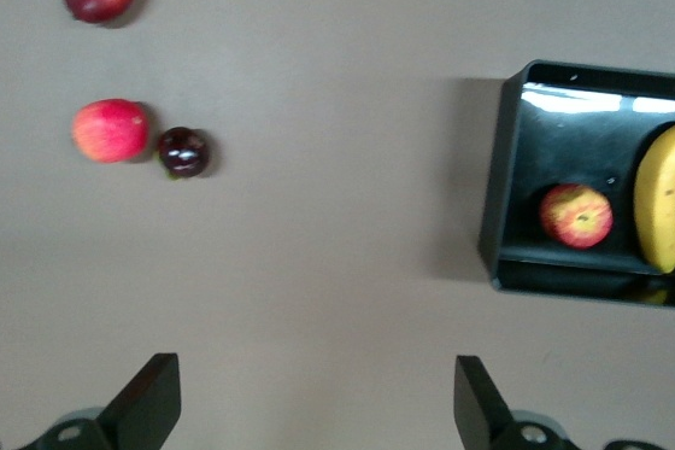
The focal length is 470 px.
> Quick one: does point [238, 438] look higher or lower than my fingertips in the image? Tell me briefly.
In the image, point [238, 438] appears lower than the fingertips.
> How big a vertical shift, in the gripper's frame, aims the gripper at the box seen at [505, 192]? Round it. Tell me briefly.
I'd say 0.05 meters up.
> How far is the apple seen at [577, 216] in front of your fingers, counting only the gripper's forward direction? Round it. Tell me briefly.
0.36 meters in the pointing direction.
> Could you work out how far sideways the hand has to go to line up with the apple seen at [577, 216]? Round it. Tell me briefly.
I'd say 0.27 meters right.
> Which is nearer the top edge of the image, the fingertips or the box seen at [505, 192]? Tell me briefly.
The box seen at [505, 192] is closer to the top edge than the fingertips.
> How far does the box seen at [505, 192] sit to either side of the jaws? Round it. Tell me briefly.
0.17 meters right.
